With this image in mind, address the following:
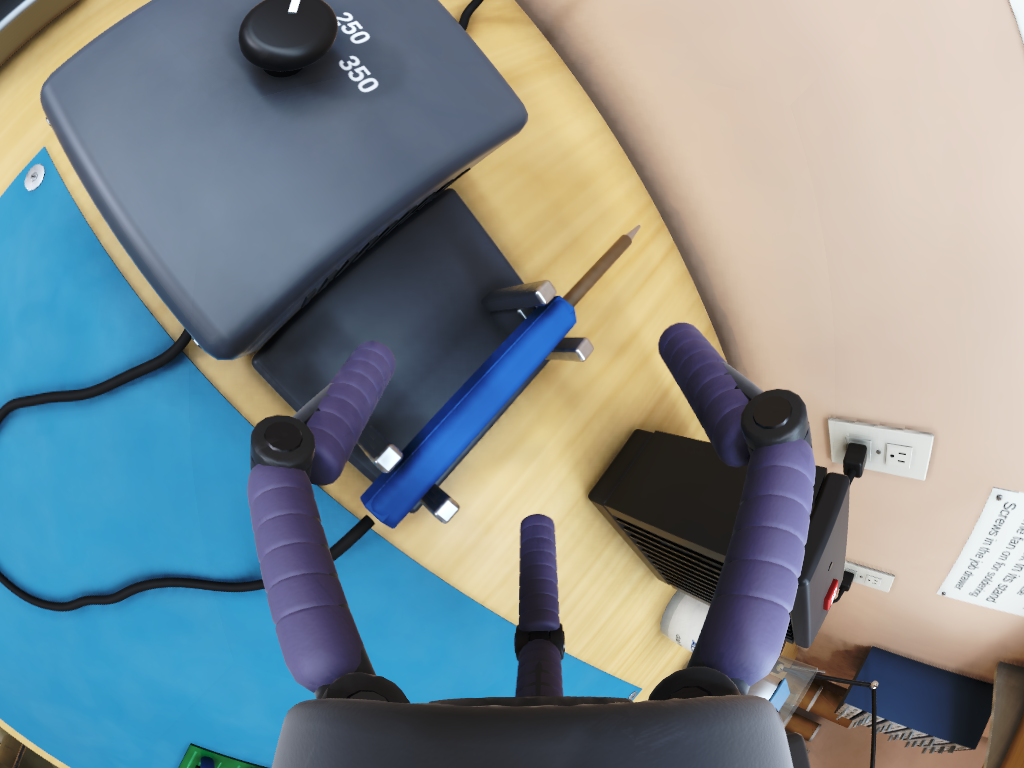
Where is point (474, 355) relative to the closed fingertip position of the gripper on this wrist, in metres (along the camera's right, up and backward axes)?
(-0.025, 0.028, -0.076)

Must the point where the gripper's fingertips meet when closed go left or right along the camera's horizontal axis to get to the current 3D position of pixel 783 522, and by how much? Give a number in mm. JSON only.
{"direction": "right", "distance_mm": 37}

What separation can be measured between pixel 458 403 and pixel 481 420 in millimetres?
11

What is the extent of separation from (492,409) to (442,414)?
2.0 centimetres

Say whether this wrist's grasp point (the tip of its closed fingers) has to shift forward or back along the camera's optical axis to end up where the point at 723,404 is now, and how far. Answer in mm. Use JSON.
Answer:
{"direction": "back", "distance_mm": 51}

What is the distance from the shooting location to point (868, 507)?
348 millimetres

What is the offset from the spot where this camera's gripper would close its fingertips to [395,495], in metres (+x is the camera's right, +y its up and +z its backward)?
(-0.048, -0.027, -0.014)

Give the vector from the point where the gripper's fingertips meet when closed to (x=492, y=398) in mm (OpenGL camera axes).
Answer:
(-14, 8, -31)

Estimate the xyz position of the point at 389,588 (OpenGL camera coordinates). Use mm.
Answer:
(-68, -113, -202)

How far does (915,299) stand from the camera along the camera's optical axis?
183 millimetres

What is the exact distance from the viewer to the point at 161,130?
0.063 m

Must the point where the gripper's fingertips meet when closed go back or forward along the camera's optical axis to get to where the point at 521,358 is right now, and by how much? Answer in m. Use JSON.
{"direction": "forward", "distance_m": 0.037}

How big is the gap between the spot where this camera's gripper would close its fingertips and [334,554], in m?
0.091

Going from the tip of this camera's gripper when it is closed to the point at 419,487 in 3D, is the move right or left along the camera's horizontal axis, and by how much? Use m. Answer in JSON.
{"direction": "left", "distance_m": 0.040}

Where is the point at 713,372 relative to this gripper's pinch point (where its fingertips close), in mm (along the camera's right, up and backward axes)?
(40, 16, 42)

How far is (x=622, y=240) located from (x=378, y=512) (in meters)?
0.172

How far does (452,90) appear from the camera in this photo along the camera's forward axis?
0.105 metres

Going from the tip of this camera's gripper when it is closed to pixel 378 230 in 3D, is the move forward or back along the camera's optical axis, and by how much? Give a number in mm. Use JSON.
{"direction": "back", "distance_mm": 21}

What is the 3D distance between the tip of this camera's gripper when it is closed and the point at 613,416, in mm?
164

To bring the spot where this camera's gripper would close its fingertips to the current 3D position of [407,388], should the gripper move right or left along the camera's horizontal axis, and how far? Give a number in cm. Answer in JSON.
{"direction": "left", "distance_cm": 5.5}
